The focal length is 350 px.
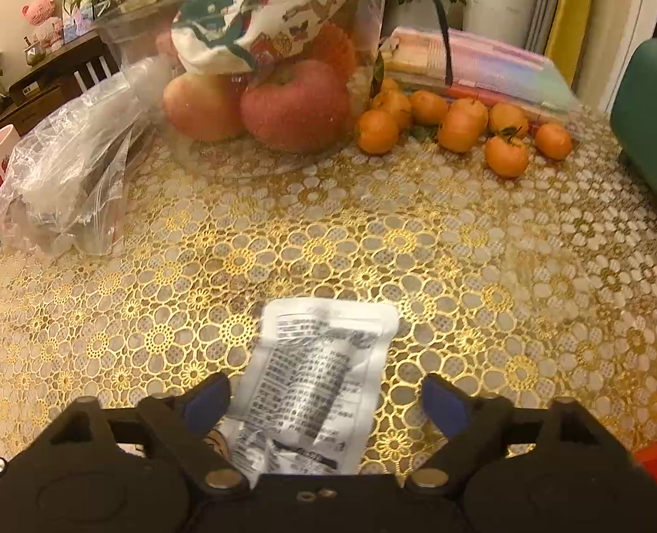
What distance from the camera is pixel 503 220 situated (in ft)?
0.705

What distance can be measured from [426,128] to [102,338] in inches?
11.28

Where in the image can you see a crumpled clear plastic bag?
(64, 178)

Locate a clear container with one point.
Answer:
(261, 70)

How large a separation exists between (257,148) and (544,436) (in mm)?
272

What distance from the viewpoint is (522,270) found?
192 millimetres

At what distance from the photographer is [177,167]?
27.1 cm

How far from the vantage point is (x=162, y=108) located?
0.246 meters

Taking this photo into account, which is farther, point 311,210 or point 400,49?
point 400,49

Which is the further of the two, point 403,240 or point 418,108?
point 418,108

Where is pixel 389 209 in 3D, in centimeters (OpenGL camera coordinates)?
(4.0, 3.8, -22.5)

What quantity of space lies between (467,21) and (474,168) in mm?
1355

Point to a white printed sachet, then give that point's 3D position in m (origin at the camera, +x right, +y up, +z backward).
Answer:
[317,380], at (-0.005, -0.050, -0.149)

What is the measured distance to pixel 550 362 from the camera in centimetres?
15.8

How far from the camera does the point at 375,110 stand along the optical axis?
242 mm

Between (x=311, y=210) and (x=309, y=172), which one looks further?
(x=309, y=172)

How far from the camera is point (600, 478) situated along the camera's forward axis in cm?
4.1

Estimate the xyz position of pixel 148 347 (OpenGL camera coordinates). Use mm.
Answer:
(-104, -45, -179)

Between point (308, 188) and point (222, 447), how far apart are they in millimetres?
174

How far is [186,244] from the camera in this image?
0.221 metres
